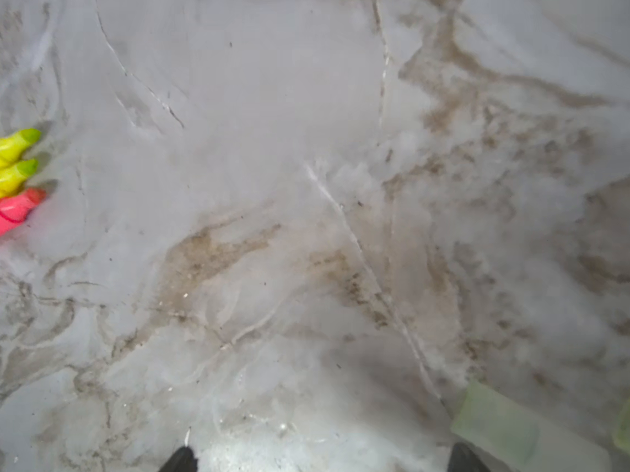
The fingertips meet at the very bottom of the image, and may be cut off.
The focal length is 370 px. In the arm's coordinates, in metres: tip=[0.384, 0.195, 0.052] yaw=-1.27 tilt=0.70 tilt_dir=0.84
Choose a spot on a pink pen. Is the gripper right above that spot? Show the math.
Pink pen: pixel (1, 216)
Going straight down, the gripper lands at: (357, 425)
Offset right in the image ≈ -0.180 m
Offset up in the image ≈ 0.079 m
Image right, in the arm's axes = (cos(yaw), sin(yaw)) = (cos(-1.27), sin(-1.27)) = (0.296, -0.955)
Image up, in the arm's axes = (-sin(yaw), cos(yaw)) = (0.955, 0.296)
Move = offset right · image right + offset up · image up = -0.180 · (0.296, -0.955) + 0.079 · (0.955, 0.296) = (0.022, 0.195) m
Goal = tip + move = (0.384, 0.195) + (0.022, 0.195) = (0.406, 0.390) m
Distance to move = √(0.022² + 0.195²) = 0.196 m
Lined up (within 0.02 m)? 0.196 ≥ 0.02, so no
